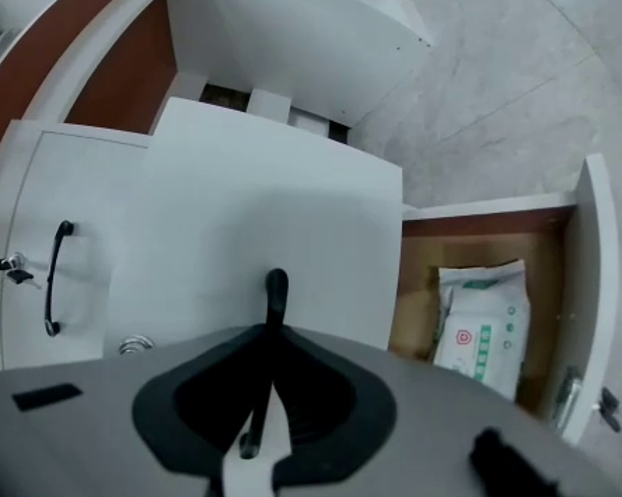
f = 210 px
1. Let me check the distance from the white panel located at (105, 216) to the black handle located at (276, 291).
approx 178 mm
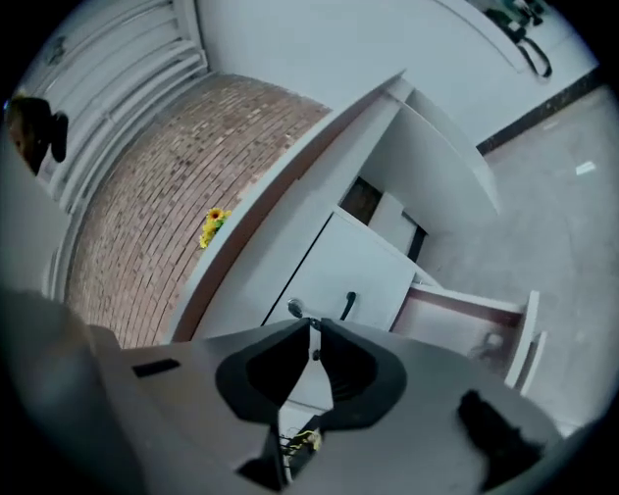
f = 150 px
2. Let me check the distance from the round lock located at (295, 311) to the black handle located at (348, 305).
approx 76 mm
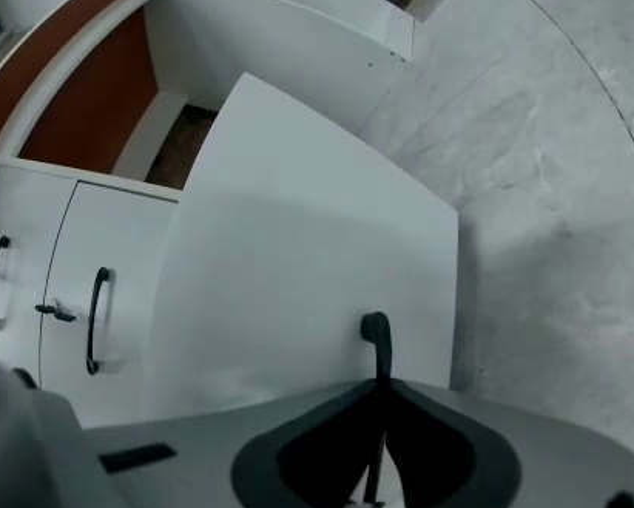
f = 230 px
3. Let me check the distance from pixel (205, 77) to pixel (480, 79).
approx 775 mm
